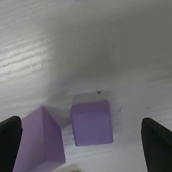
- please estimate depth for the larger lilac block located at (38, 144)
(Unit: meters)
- approx. 0.159 meters
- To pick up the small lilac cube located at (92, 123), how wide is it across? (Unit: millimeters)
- approx. 30 millimeters
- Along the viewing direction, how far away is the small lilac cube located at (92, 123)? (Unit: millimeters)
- approx. 173 millimeters
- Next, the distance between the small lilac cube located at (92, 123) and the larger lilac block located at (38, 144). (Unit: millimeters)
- approx. 41 millimeters
